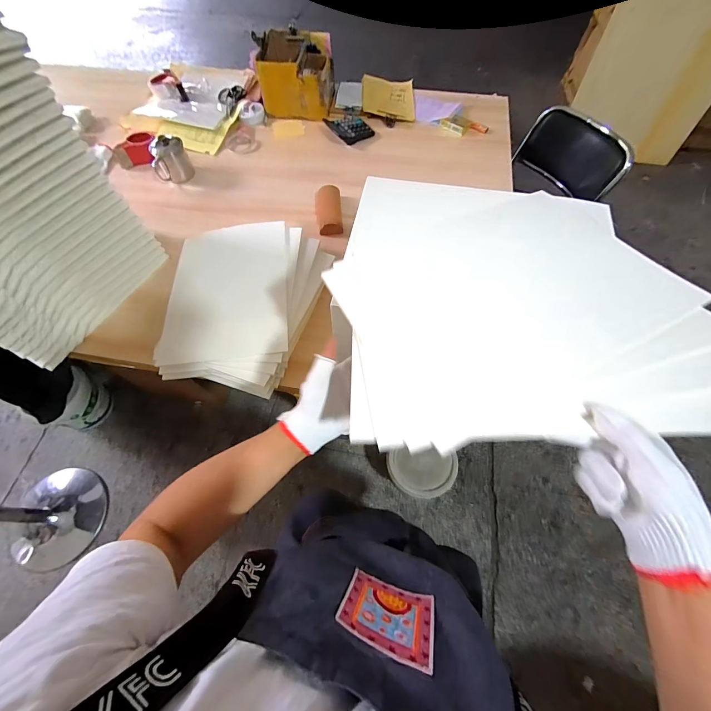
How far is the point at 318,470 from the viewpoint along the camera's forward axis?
4.735 feet

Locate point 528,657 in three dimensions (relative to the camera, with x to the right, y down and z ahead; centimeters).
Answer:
(62.4, 108.8, 117.7)

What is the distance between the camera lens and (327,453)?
1.460 m

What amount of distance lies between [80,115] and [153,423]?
47.19 inches

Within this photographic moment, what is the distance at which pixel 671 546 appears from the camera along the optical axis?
0.258 m

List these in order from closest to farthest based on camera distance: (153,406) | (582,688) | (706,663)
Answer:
(706,663) → (582,688) → (153,406)

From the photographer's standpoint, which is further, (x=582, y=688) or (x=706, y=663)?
(x=582, y=688)

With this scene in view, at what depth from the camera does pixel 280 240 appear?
0.810 m

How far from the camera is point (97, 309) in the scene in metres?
0.774

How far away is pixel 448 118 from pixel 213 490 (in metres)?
1.300

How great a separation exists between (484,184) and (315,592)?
1119 millimetres

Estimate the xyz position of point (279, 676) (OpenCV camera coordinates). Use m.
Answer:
(-0.048, 0.201, 0.205)

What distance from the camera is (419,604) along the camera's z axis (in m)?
0.311

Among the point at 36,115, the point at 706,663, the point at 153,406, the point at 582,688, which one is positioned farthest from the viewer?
the point at 153,406

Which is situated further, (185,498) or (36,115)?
(36,115)

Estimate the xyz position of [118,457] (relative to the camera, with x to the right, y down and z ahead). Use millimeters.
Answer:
(-1067, 457, 1471)

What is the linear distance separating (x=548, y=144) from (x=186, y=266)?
122.3cm

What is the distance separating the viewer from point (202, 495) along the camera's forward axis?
35.6 centimetres

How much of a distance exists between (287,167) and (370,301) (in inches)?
32.78

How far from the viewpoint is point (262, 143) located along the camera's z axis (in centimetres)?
109.8

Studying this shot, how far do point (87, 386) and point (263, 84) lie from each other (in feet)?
4.484

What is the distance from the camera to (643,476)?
0.896 feet
